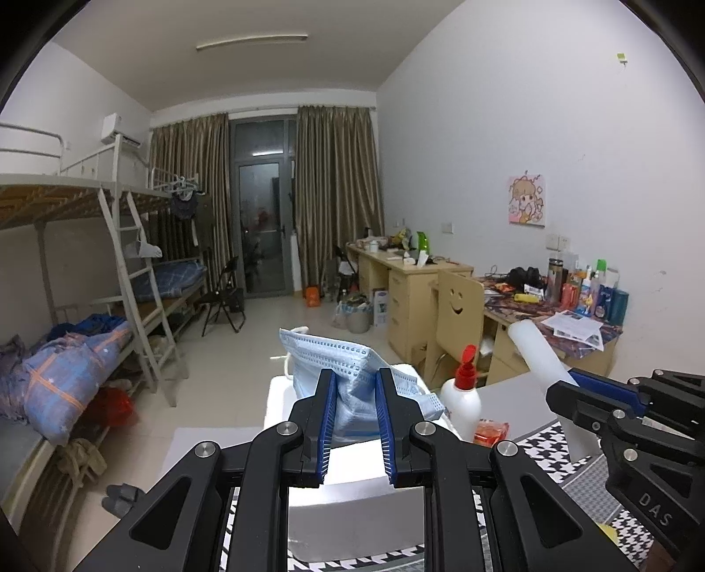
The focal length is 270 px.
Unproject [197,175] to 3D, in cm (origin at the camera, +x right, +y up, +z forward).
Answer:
(-210.4, 175.7, 288.1)

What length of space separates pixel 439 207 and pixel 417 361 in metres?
1.371

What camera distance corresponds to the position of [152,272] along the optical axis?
1513 mm

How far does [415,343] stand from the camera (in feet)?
6.349

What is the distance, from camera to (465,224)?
193.0cm

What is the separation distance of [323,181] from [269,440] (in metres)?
3.765

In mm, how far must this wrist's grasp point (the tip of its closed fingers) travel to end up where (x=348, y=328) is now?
2522

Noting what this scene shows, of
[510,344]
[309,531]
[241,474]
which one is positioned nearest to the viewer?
[241,474]

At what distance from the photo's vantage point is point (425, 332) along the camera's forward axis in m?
1.920

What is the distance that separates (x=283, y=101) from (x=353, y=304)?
9.943 feet

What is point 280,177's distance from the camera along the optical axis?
340.4cm

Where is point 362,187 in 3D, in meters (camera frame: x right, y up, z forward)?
(0.106, 1.661, 3.543)

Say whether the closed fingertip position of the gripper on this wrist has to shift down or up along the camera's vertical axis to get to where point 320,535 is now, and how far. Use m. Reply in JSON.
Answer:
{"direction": "down", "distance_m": 0.154}

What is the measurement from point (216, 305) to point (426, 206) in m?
2.726

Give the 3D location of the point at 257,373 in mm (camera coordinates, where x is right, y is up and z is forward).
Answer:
(-733, -511, 1924)

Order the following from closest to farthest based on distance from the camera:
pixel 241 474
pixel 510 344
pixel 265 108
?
pixel 241 474 → pixel 510 344 → pixel 265 108

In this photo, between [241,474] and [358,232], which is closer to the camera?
[241,474]

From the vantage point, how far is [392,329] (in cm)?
220.9

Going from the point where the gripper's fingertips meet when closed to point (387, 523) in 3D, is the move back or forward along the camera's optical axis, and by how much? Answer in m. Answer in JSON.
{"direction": "forward", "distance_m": 0.039}

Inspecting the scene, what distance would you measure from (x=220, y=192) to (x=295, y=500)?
3788 millimetres

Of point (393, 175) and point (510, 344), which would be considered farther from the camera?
point (393, 175)

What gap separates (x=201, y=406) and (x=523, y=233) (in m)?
2.307

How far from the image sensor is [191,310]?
279.2cm

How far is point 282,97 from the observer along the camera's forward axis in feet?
9.418

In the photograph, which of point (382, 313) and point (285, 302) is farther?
point (285, 302)

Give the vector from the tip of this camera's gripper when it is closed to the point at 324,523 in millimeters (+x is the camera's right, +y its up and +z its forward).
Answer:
(-23, -128, 24)

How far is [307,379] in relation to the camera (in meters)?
0.139
